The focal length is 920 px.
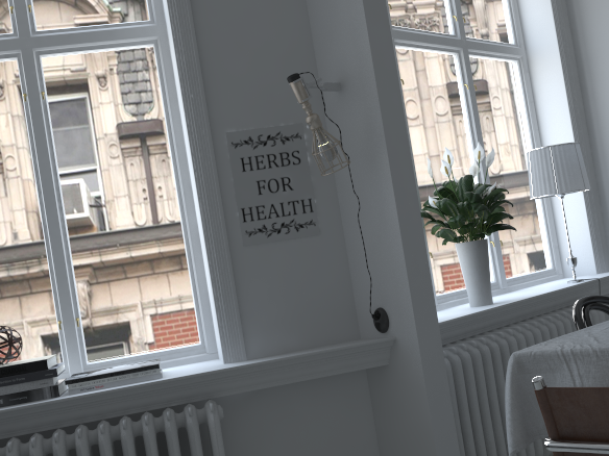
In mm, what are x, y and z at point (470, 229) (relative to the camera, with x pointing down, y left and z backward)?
(8, -806, -4431)

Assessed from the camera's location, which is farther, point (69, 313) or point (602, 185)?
point (602, 185)

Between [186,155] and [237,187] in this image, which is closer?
[237,187]

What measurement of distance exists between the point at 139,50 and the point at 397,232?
4.63 ft

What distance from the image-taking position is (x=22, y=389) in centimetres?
344

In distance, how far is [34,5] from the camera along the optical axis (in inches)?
156

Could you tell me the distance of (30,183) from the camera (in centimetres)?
392

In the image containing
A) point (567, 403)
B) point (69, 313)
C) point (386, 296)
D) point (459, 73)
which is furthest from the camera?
point (459, 73)

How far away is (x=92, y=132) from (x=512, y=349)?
2.09 meters

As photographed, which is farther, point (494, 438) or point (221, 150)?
point (494, 438)

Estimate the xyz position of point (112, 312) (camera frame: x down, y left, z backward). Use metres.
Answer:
(0.35, 0.80, -3.94)

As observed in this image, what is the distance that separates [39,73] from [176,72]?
0.61 meters

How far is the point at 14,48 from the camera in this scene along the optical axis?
3.91 metres

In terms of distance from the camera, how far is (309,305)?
12.2 feet

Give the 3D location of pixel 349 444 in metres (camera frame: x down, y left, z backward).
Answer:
(0.87, -0.18, -3.70)

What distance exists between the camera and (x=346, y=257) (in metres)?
3.75

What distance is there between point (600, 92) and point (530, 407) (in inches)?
142

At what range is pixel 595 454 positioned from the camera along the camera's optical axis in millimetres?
1969

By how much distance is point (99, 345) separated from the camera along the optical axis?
3.92 meters

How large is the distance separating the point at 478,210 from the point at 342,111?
0.94 meters

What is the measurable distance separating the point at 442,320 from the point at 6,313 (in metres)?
1.81

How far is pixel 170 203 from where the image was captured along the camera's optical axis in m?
4.01

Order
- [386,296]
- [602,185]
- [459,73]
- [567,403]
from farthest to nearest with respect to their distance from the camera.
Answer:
1. [602,185]
2. [459,73]
3. [386,296]
4. [567,403]
